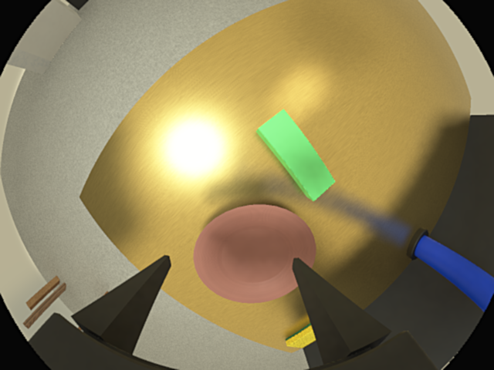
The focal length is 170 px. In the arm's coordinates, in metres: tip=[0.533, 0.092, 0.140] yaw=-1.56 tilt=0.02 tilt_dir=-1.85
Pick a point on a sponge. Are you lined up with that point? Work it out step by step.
Sponge: at (301, 338)
Where the gripper would land: (233, 224)
Gap right in the image: about 0.149 m
Gap up in the image: about -0.312 m
Image right, in the arm's axes = (cos(yaw), sin(yaw)) = (cos(-1.56), sin(-1.56)) = (0.011, -1.000)
Image up, in the arm's axes = (-sin(yaw), cos(yaw)) = (1.000, 0.011)
Move = gap right * image right + gap up * image up = 0.149 * (0.011, -1.000) + (-0.312) * (1.000, 0.011) = (-0.310, -0.152) m
Goal = tip + move = (0.533, 0.092) + (-0.310, -0.152) = (0.223, -0.060) m
Length of the move = sqrt((-0.310)^2 + (-0.152)^2) = 0.345 m
Lined up (within 0.02 m)? 0.345 >= 0.02, so no
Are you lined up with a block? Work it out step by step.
Block: at (296, 154)
Where the gripper would land: (233, 224)
Gap right in the image: about 0.074 m
Gap up in the image: about 0.089 m
Image right, in the arm's axes = (cos(yaw), sin(yaw)) = (cos(-1.56), sin(-1.56)) = (0.011, -1.000)
Image up, in the arm's axes = (-sin(yaw), cos(yaw)) = (1.000, 0.011)
Move = gap right * image right + gap up * image up = 0.074 * (0.011, -1.000) + 0.089 * (1.000, 0.011) = (0.090, -0.073) m
Goal = tip + move = (0.533, 0.092) + (0.090, -0.073) = (0.623, 0.019) m
Length of the move = sqrt(0.090^2 + (-0.073)^2) = 0.116 m
Lined up (within 0.02 m)? 0.116 >= 0.02, so no
